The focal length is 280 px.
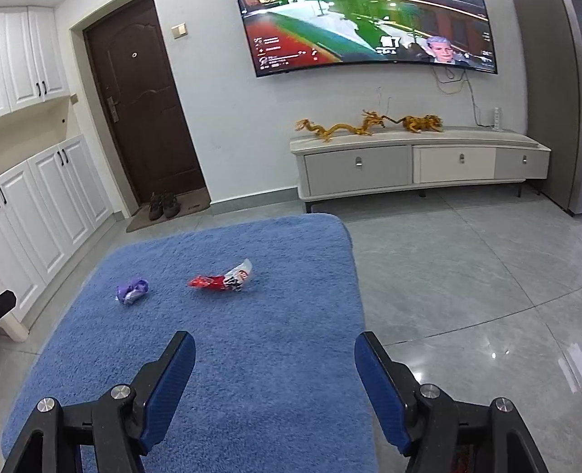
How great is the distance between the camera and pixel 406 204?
5.078 ft

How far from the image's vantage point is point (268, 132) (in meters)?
1.578

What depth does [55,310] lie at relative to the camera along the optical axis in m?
1.234

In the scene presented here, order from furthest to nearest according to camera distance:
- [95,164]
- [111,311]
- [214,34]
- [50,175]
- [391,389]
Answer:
1. [95,164]
2. [50,175]
3. [214,34]
4. [111,311]
5. [391,389]

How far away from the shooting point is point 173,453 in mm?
205

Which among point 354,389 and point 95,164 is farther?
point 95,164

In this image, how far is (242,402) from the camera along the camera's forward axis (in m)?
0.257

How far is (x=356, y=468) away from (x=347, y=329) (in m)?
0.170

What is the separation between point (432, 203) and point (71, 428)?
1.761 m

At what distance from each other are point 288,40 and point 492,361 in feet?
5.466

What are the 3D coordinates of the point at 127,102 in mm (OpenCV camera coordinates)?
(-1409, -1233, 1944)

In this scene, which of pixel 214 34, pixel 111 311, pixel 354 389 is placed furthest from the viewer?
pixel 214 34

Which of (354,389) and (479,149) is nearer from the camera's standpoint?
(354,389)

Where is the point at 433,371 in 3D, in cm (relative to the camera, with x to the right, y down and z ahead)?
(43.0, 38.5, 67.8)

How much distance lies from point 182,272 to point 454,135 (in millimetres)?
1582

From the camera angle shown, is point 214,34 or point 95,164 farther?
point 95,164

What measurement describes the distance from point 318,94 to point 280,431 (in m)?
1.601

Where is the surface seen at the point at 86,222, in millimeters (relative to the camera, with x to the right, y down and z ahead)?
(-1676, -163, 1847)

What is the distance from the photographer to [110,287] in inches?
19.72

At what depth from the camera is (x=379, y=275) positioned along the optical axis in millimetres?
1084

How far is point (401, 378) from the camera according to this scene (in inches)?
3.07

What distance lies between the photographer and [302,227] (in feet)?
1.793

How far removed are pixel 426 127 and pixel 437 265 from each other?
0.852m
